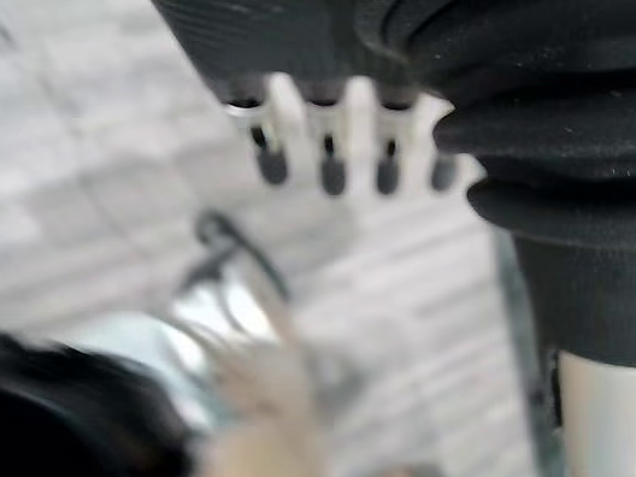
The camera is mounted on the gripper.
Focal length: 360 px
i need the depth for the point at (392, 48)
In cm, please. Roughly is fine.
8 cm.
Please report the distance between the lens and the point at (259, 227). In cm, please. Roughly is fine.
58 cm.
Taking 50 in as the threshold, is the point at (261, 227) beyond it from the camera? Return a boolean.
False
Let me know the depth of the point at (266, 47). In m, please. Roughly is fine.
0.10 m.
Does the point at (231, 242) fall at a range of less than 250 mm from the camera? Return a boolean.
False
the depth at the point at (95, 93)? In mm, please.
529 mm.
